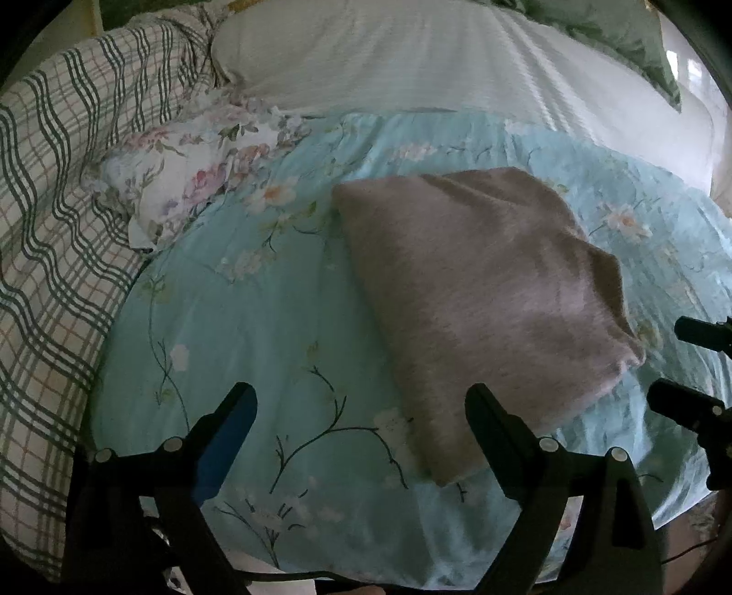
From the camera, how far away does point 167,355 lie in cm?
23.9

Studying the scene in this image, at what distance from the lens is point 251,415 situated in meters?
0.102

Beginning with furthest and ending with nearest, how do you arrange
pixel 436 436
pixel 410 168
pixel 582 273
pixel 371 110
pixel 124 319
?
pixel 371 110
pixel 410 168
pixel 124 319
pixel 582 273
pixel 436 436

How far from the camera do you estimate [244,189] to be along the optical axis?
0.424 metres

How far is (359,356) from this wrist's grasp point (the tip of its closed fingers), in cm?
8.9

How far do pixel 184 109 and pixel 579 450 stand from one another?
821 mm

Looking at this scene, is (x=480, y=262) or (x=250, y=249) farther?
(x=250, y=249)

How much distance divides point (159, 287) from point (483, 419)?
38.7 centimetres

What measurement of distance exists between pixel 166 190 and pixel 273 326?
32.8 centimetres

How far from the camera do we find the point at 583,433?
0.148 metres

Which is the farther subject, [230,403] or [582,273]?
[582,273]

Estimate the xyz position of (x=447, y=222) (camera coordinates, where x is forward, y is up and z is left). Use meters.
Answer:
(0.237, 0.075, -0.077)

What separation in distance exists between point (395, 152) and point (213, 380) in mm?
412

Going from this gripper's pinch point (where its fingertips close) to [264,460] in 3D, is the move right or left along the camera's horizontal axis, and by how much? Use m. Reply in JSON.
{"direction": "left", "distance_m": 0.070}

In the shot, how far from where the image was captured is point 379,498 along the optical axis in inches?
5.96

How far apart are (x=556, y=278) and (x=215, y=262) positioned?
366mm

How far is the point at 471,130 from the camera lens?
0.424 meters

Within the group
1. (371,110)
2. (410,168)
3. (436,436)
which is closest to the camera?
(436,436)

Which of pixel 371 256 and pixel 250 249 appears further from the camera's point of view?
pixel 250 249

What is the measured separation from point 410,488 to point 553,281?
18.8cm

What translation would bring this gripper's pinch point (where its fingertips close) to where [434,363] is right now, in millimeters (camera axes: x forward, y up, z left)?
(42, -1, -46)

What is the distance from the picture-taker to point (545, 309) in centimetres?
18.6

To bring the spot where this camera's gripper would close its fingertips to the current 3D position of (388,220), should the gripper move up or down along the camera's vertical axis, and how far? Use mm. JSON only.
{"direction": "up", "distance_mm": 111}

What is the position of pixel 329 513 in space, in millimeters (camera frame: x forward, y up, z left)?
(148, -135, 21)

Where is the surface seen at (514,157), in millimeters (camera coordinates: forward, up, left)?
(378, 252, -258)

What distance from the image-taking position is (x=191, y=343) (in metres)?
0.248

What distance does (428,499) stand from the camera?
0.479ft
